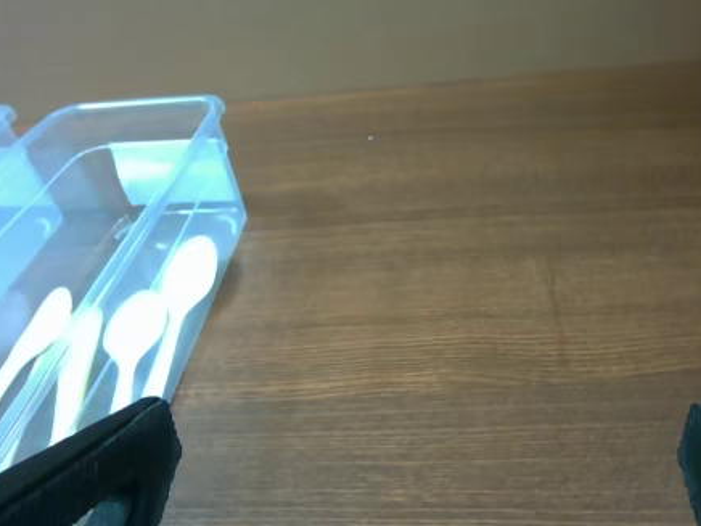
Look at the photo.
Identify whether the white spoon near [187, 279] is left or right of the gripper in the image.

I'm going with left.

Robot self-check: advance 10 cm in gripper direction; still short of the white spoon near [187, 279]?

Yep.

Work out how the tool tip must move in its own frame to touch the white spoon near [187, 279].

Move 16.5 cm left, 10.3 cm down and 23.6 cm forward.

